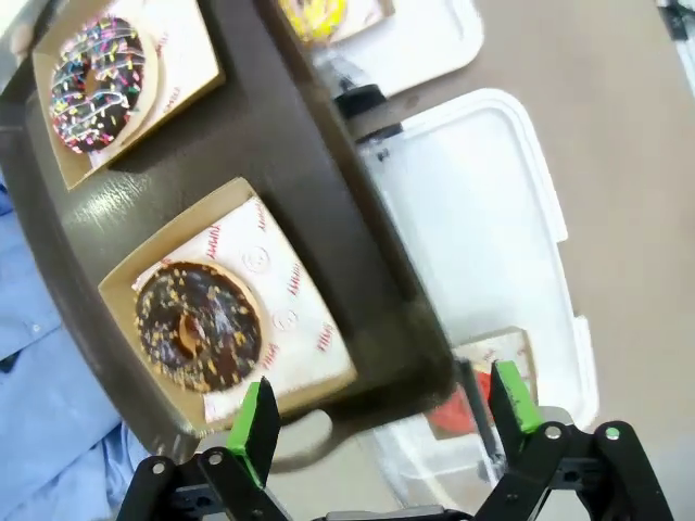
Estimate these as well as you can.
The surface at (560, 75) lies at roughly 0.376 m from the camera.
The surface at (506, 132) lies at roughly 0.399 m from the camera.
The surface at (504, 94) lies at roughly 0.387 m from the camera.
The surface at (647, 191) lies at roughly 0.400 m from the camera.
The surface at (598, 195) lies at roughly 0.410 m from the camera.
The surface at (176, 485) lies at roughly 0.093 m from the camera.
